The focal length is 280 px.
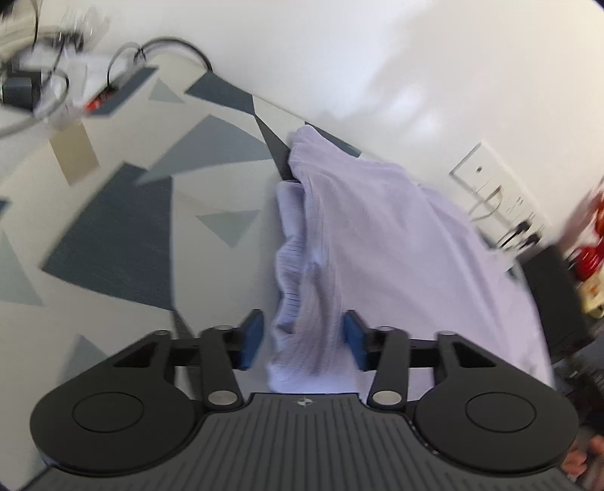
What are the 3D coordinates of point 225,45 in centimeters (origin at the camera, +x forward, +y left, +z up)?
(32.5, 11.3, 30.3)

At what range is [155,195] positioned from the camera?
217 mm

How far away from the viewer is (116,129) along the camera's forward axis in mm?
232

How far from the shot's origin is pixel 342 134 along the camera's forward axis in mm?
435

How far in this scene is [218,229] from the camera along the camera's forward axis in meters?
0.23

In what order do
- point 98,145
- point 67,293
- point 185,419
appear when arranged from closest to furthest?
point 185,419 → point 67,293 → point 98,145

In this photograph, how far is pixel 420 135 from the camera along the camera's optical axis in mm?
426

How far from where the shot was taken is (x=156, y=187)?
0.728 ft

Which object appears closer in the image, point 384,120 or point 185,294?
point 185,294

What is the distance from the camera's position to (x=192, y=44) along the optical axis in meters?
0.32

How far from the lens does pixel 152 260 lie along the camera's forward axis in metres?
0.19

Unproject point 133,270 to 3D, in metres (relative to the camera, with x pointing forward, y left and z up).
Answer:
(0.175, 0.119, -0.013)

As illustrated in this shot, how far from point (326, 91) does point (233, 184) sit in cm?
23.9

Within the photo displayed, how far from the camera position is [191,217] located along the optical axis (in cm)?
22.2

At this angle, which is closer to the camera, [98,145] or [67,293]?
[67,293]

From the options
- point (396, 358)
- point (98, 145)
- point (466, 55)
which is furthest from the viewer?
point (466, 55)

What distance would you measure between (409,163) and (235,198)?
1.147 feet

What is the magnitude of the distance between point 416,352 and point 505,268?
62.7cm

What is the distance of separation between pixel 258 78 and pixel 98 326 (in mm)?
389

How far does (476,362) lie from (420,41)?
0.43m

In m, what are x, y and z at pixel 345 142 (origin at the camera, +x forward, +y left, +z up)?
(0.438, -0.070, 0.179)

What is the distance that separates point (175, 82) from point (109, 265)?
0.28 metres

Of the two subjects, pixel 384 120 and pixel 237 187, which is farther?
pixel 384 120
